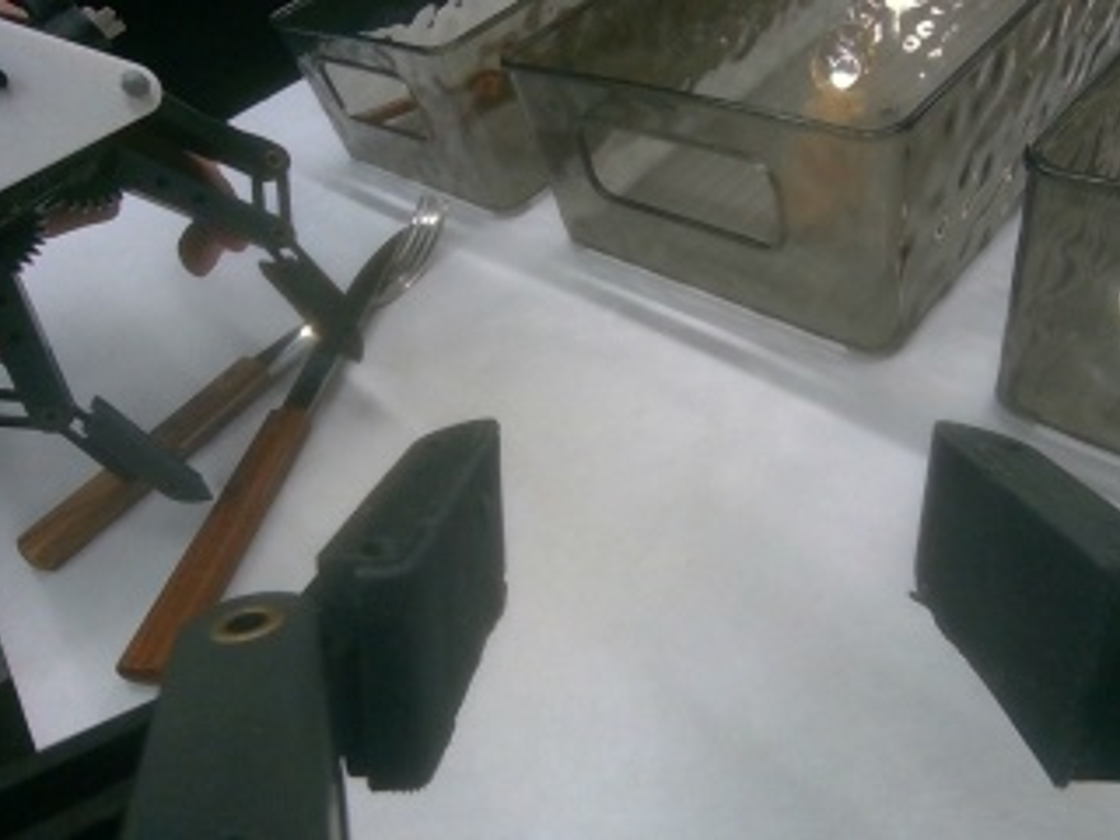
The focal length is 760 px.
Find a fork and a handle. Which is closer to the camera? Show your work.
Fork: pixel (47, 544), depth ≈ 25.0 cm
Handle: pixel (194, 589), depth ≈ 22.2 cm
Compare the depths: 22.2 < 25.0
Closer to the camera: handle
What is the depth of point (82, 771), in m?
0.059
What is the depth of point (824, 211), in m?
0.206
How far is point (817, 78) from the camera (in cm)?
34.1
